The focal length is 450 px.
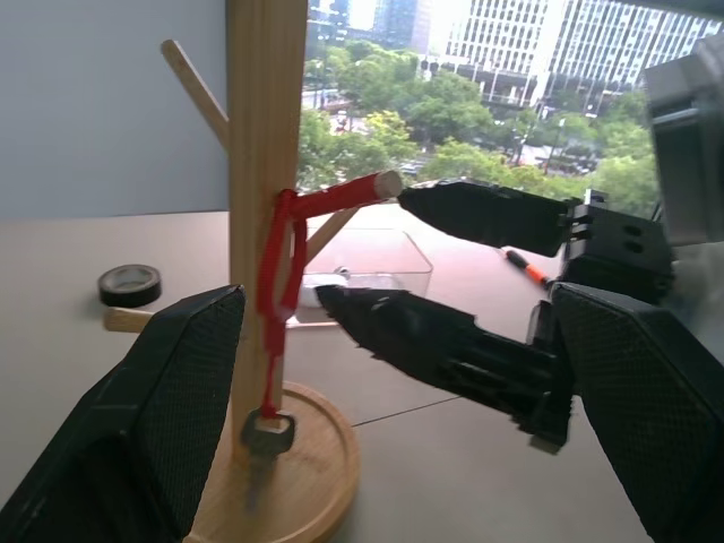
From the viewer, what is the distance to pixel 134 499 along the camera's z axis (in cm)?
6.0

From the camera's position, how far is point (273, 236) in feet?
0.658

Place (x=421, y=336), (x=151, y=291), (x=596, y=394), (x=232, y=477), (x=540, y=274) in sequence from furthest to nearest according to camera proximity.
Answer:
(x=540, y=274), (x=151, y=291), (x=232, y=477), (x=421, y=336), (x=596, y=394)

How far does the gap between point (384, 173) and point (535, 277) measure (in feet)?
1.527

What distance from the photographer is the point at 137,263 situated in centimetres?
48.4

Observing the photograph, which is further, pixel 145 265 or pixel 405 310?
pixel 145 265

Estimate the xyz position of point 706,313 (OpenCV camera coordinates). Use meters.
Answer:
(0.100, 0.012, 0.128)

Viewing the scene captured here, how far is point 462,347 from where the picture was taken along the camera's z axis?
0.456ft

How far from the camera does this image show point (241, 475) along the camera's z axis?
26.0 cm

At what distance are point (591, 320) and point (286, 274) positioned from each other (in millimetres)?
157

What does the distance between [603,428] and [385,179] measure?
0.093 metres

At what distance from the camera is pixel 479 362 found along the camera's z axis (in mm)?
137

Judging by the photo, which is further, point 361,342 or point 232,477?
point 232,477

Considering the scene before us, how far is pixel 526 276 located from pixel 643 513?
52.2cm

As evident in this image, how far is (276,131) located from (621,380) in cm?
15.4

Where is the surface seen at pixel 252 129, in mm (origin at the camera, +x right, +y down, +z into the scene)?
(-44, -58, 179)

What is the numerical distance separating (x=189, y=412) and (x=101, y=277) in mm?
428

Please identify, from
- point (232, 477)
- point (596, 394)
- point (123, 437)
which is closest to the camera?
point (123, 437)

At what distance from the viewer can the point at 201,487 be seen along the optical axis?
77 millimetres

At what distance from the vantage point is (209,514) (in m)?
0.238

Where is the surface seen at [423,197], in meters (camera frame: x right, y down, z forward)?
(0.028, -0.034, 0.200)

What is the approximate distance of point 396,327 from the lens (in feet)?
0.484

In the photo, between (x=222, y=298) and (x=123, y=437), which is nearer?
(x=123, y=437)
